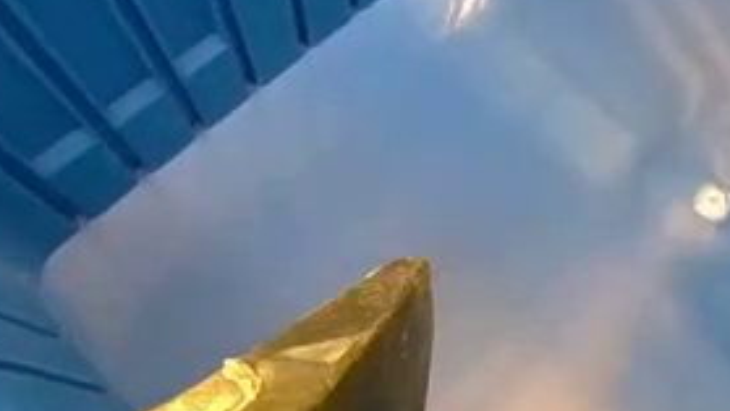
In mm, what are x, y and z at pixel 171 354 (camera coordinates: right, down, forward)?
(-67, 53, 334)

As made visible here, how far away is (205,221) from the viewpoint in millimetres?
348

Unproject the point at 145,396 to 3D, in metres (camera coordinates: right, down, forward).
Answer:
(-0.075, 0.067, 0.330)

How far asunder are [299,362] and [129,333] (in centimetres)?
27.3

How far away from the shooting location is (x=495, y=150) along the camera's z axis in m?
0.344

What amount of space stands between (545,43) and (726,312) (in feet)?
0.446

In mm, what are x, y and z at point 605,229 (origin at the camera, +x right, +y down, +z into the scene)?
(96, 10, 329)

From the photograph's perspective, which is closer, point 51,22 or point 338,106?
point 51,22

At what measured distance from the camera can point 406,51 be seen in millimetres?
361

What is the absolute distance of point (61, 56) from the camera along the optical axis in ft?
0.898

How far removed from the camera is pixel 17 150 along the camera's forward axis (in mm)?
295

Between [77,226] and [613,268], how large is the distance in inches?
8.05

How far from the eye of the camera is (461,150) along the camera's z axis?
34.6 cm

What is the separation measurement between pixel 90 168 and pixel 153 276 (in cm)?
4.6

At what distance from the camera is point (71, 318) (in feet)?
1.122

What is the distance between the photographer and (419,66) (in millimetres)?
358

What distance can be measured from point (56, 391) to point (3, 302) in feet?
0.141

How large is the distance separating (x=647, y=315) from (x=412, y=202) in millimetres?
102

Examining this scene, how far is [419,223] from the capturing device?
338 millimetres
